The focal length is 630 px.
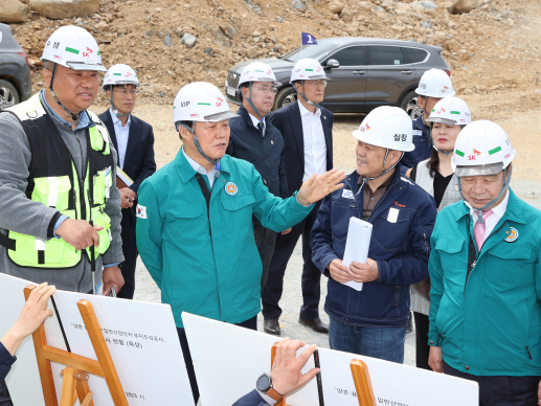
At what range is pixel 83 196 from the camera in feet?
11.9

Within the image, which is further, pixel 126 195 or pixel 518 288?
pixel 126 195

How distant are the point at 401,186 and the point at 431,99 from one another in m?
2.19

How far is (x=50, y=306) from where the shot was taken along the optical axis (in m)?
3.10

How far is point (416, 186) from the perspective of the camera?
3.91m

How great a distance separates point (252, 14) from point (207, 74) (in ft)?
14.7

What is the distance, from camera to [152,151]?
6030 mm

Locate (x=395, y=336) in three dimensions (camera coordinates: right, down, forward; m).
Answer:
(0.75, 0.80, 3.82)

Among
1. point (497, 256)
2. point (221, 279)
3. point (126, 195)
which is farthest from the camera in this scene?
point (126, 195)

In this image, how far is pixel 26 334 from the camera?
2.90 m

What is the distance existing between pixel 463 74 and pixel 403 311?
64.0ft

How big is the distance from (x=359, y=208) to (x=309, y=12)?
66.6ft

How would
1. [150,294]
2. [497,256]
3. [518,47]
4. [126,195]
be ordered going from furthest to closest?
[518,47] > [150,294] > [126,195] > [497,256]

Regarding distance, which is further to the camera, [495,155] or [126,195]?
[126,195]

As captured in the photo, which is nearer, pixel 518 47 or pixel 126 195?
pixel 126 195

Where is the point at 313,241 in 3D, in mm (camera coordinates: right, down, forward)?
(281, 250, 4152)

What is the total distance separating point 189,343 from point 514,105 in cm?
1671

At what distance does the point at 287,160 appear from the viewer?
6034mm

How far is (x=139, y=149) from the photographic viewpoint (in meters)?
5.82

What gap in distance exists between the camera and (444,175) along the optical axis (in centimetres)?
456

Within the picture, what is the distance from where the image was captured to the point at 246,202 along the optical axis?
3862 millimetres

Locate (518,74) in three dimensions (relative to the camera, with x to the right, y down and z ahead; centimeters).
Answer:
(854, -441, 2182)

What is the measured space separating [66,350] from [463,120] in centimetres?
317
